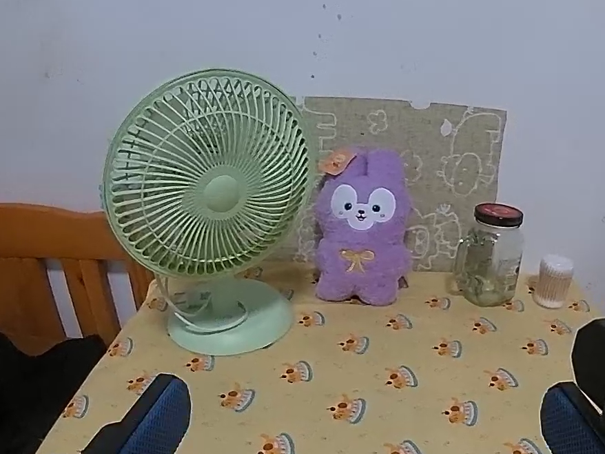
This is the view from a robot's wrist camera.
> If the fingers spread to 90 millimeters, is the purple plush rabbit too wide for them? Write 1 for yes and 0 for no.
1
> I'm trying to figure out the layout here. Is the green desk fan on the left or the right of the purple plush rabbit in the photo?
Left
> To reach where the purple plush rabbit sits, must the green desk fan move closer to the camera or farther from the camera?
Farther
